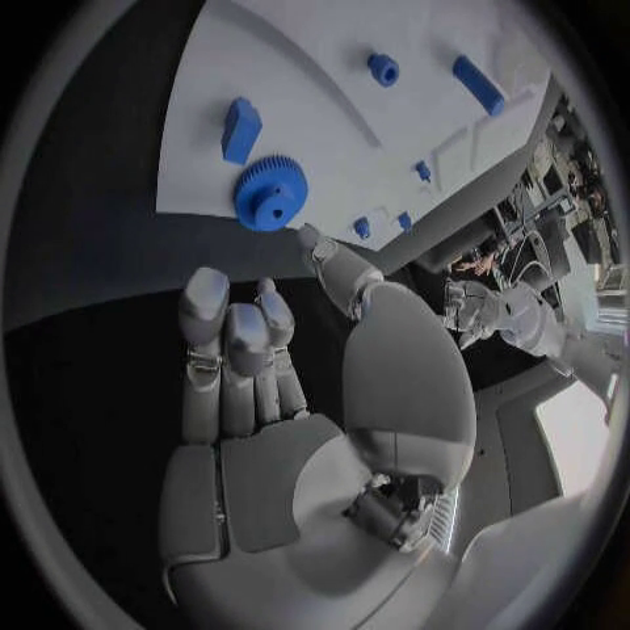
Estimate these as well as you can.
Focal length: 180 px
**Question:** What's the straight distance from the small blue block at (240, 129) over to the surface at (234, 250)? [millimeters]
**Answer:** I get 132 mm.

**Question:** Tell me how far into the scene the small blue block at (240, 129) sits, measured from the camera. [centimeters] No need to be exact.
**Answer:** The small blue block at (240, 129) sits about 6 cm away.

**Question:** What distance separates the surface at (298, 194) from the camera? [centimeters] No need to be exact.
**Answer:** Its depth is about 14 cm.

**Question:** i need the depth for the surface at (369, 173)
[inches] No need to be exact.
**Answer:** Depth: 6 in.

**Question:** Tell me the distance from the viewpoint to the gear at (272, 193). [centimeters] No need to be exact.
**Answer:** Maybe 12 cm.

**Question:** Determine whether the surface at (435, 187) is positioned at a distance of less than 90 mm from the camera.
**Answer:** No

